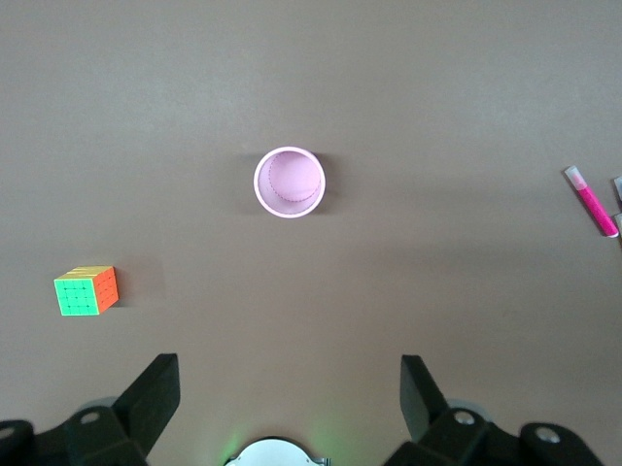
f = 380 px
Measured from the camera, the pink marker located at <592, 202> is 0.559 m away.
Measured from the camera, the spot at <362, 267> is 0.600 m away.
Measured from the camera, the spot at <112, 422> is 0.106 m away.
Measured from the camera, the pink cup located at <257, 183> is 0.478 m away.
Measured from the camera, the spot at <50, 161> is 0.569 m away.
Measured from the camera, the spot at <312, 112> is 0.543 m away.
